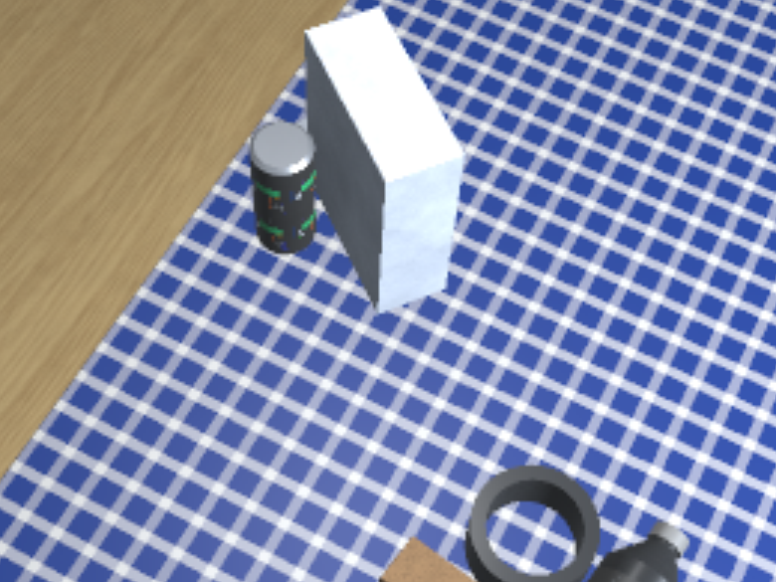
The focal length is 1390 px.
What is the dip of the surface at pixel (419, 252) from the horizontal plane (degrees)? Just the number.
90

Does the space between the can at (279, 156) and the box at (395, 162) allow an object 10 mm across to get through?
yes

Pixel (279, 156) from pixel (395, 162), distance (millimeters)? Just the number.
129

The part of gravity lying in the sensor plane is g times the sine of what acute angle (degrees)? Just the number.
29

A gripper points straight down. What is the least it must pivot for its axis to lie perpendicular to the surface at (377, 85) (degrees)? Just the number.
0

